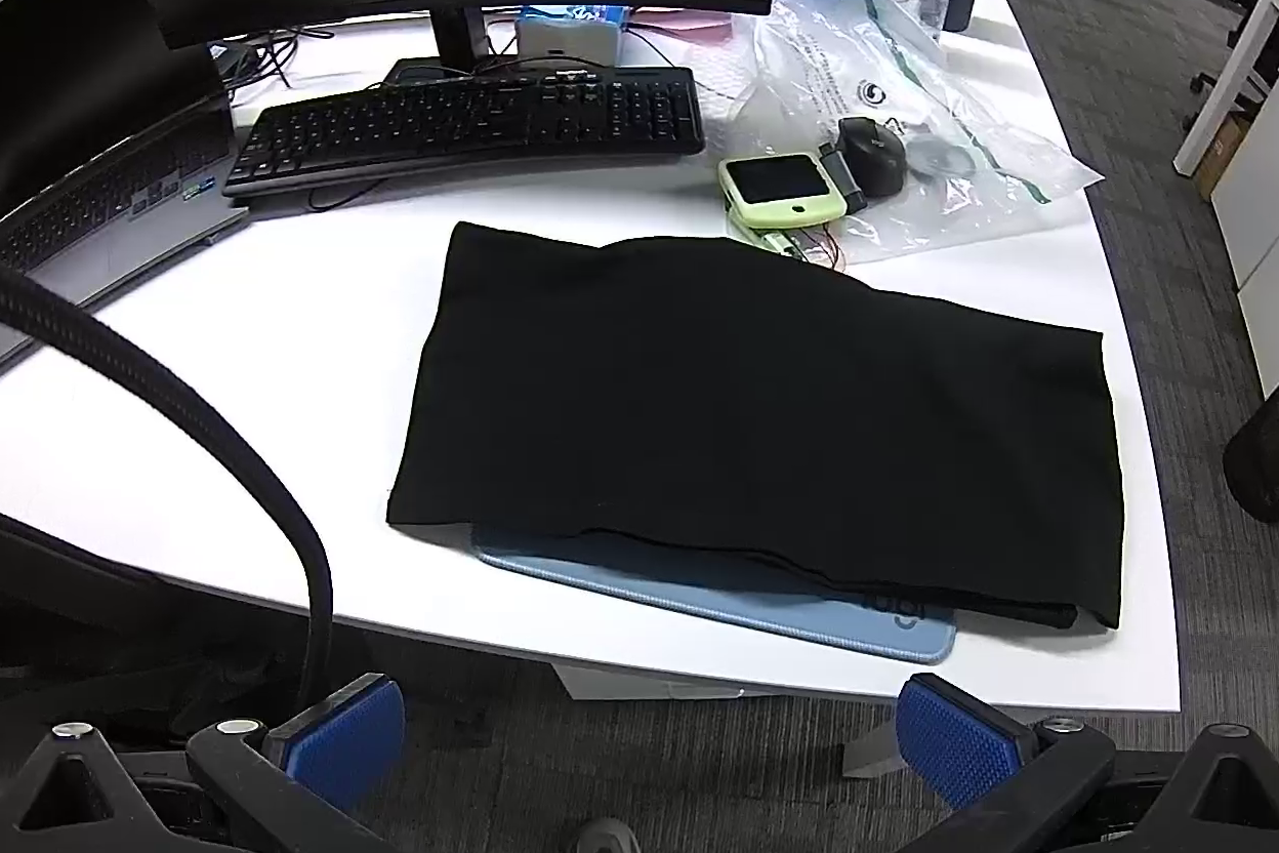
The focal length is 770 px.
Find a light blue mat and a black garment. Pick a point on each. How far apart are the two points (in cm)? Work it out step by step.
Light blue mat: at (729, 604), depth ~ 43.3 cm
Black garment: at (749, 414), depth ~ 45.7 cm
Offset across the image ~ 11.1 cm
Depth offset = 45.7 - 43.3 = 2.4 cm
Total distance = sqrt(offset across the image**2 + depth offset**2) = sqrt(11.1**2 + 2.4**2) = 11.4 cm
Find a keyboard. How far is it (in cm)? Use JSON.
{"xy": [462, 122], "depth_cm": 59.6}
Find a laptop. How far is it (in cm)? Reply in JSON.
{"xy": [83, 158], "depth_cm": 61.3}
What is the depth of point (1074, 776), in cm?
7.8
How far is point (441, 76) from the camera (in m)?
0.667
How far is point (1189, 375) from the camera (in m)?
1.484
